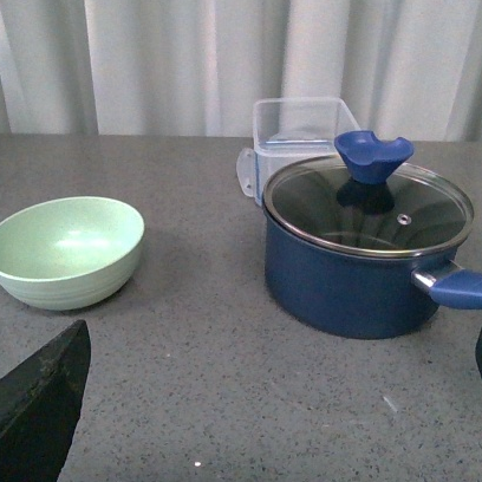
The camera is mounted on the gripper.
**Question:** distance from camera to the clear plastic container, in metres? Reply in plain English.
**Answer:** The clear plastic container lies at roughly 0.732 m from the camera.

